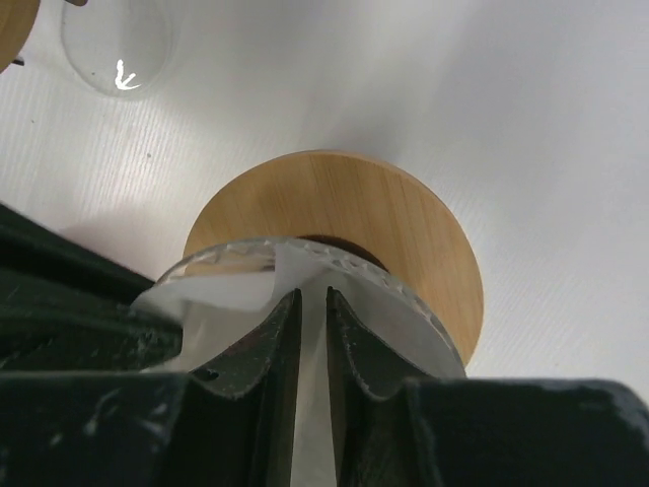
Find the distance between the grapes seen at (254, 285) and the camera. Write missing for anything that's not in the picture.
missing
